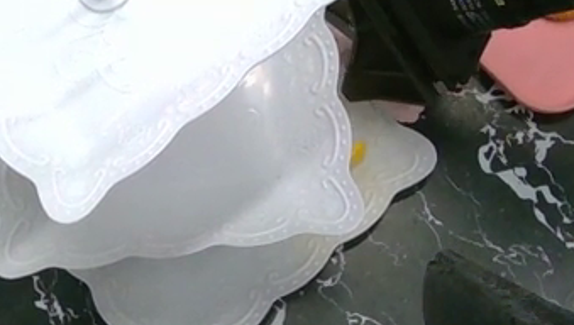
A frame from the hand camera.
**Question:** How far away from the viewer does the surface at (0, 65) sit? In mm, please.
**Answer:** ~270 mm.

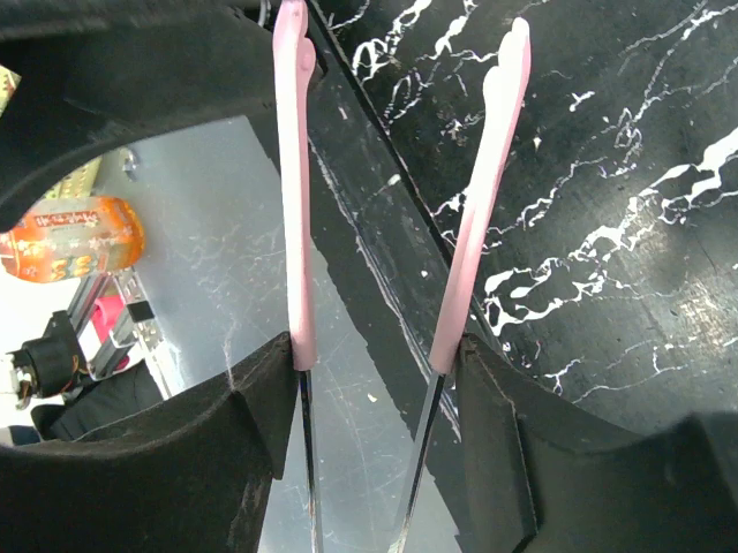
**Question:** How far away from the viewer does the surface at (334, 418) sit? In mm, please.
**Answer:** ~502 mm.

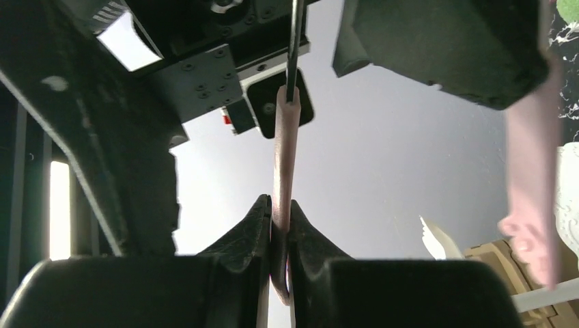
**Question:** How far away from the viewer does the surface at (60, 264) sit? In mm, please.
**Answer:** ~33 mm.

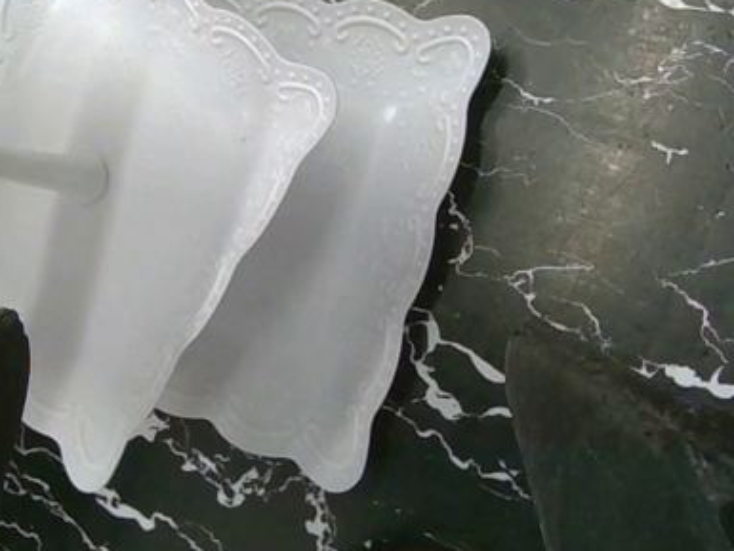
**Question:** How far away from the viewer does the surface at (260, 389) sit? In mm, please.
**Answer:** ~451 mm.

